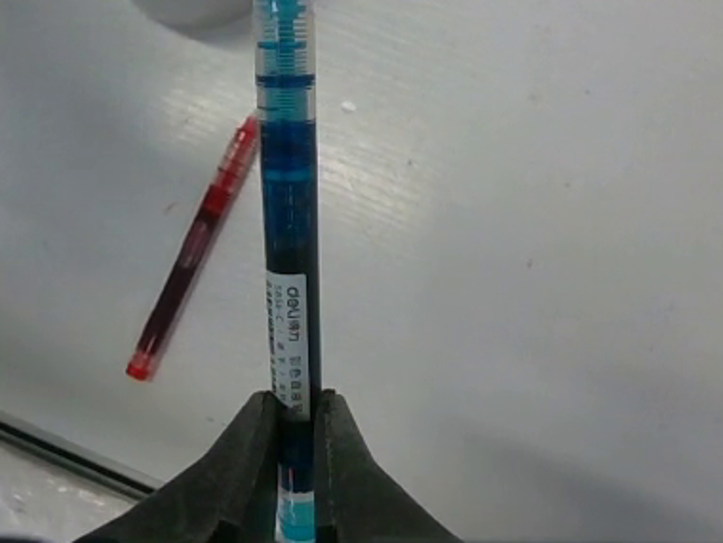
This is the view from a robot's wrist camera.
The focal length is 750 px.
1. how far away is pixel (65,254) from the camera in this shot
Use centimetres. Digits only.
31.2
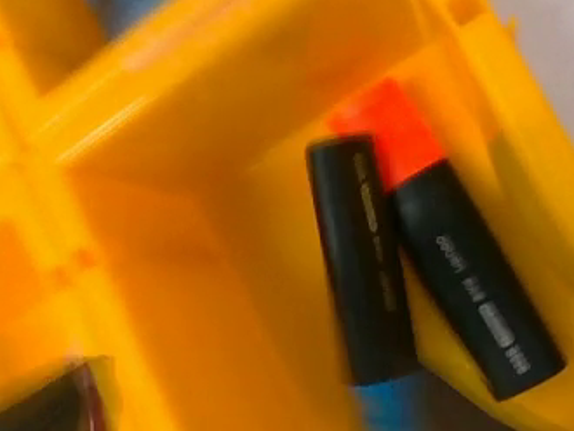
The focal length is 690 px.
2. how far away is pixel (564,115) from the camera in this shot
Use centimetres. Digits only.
21.7
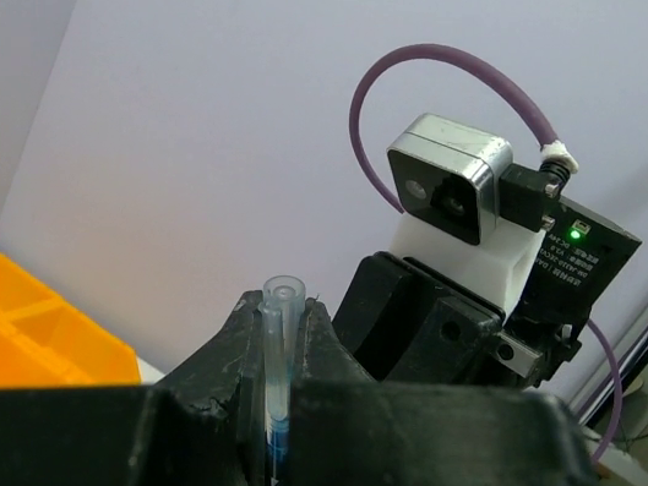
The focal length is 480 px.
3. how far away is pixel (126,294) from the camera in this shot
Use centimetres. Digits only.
84.9
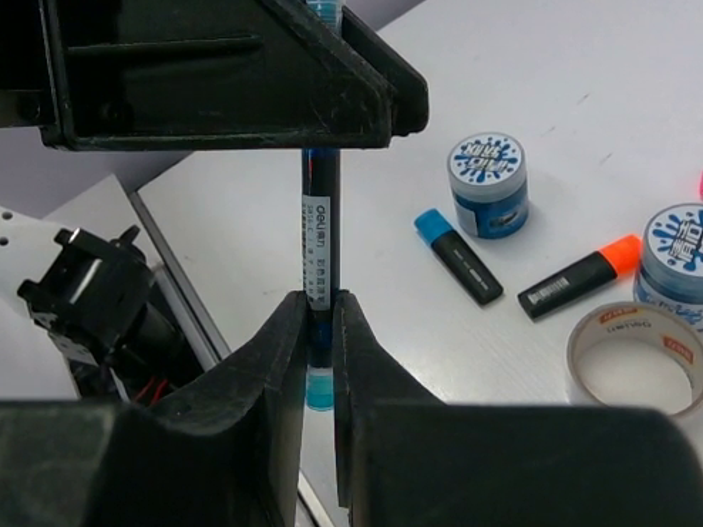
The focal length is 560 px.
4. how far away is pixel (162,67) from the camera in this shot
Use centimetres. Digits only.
12.8
